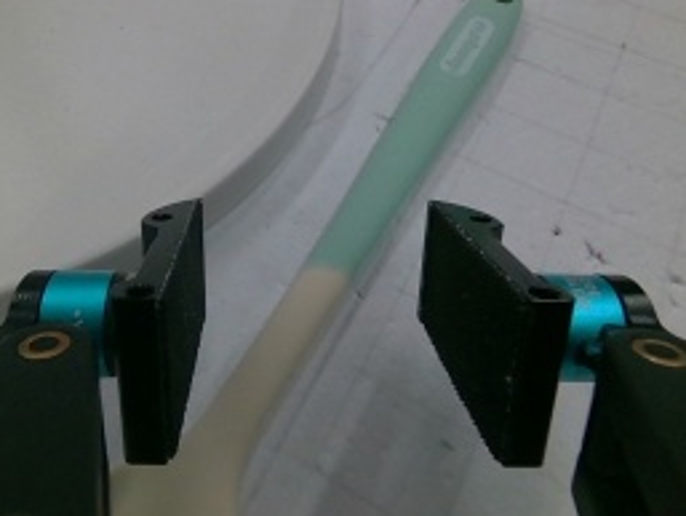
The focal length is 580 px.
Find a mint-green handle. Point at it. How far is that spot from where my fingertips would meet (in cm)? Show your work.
Where the fingertips would meet: at (308, 257), depth ≈ 11.4 cm
Mint-green handle: at (457, 68), depth ≈ 14.5 cm
Ahead = object depth - fingertip depth = 14.5 - 11.4 = 3.1 cm
Right of the fingertips ≈ 4.0 cm
Down from the fingertips ≈ -4.5 cm
Total distance = √(ahead² + right² + down²) = √(3.1² + 4.0² + (-4.5)²) = 6.8 cm
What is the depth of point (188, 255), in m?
0.086
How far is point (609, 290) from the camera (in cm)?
7.7
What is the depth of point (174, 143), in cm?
12.7
